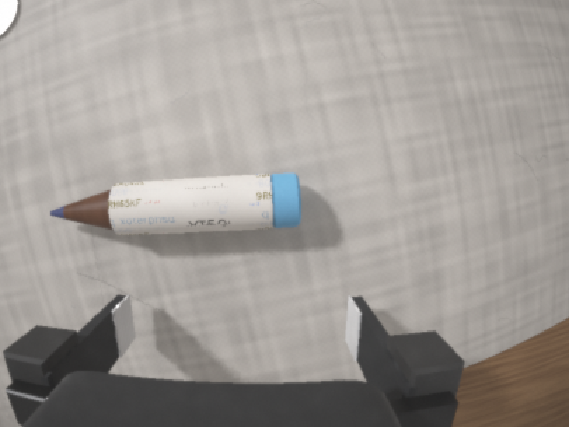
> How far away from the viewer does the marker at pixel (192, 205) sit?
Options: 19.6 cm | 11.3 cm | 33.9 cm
11.3 cm
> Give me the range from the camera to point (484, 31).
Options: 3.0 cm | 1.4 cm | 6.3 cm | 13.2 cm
13.2 cm
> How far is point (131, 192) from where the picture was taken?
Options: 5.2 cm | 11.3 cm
11.3 cm
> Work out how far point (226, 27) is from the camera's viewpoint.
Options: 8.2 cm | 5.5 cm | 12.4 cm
12.4 cm
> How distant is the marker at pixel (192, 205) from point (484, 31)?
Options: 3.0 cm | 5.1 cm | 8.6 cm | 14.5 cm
14.5 cm
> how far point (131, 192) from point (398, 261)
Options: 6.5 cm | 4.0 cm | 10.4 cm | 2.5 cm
10.4 cm
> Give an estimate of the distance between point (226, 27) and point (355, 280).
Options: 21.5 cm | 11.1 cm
11.1 cm
